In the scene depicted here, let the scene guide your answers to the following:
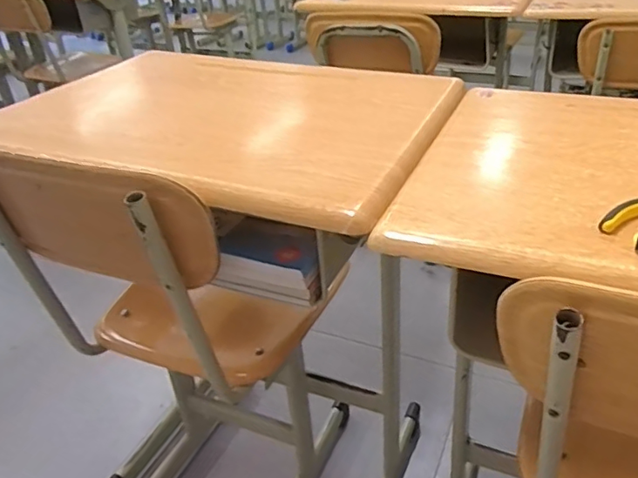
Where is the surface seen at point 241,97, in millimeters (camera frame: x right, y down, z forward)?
(-114, -213, 801)

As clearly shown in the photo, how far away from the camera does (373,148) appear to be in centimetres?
59.3

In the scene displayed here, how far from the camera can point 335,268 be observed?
2.133ft

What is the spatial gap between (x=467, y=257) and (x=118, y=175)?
341 millimetres

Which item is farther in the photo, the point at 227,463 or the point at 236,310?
the point at 227,463

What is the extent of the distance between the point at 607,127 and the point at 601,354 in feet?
1.108

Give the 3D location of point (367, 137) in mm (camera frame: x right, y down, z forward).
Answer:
(57, -121, 620)

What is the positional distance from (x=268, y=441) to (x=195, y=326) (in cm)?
65.7

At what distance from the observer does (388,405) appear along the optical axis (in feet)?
3.165

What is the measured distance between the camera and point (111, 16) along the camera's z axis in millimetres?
2257

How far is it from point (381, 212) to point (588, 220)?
0.613 feet

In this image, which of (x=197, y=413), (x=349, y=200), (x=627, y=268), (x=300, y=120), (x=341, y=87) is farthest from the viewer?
(x=197, y=413)

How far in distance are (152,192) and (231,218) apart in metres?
0.193

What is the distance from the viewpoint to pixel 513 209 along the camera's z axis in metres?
0.478

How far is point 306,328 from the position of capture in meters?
0.888

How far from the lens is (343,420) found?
1.251m

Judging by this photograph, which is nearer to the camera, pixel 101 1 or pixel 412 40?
pixel 412 40

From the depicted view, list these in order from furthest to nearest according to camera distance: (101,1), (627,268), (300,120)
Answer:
(101,1) → (300,120) → (627,268)

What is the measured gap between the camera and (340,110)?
70.1 cm

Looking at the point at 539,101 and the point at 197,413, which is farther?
the point at 197,413

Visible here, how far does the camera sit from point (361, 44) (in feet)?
4.321

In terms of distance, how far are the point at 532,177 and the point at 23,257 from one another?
637 millimetres

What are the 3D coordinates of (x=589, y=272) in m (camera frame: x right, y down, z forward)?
(0.208, 0.026, 0.397)
